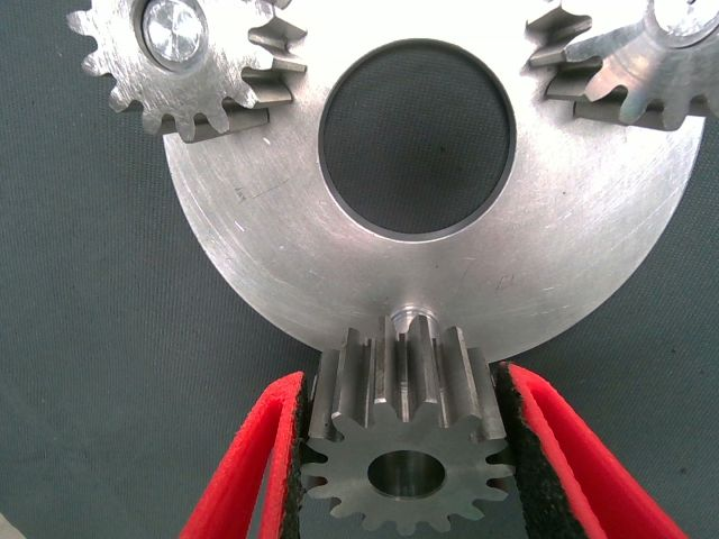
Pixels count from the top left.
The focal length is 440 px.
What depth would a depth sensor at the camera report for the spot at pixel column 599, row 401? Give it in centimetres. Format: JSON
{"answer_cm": 14.3}

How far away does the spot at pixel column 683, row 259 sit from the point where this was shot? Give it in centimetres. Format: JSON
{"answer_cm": 11.9}

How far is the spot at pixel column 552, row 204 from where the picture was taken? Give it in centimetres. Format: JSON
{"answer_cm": 11.1}

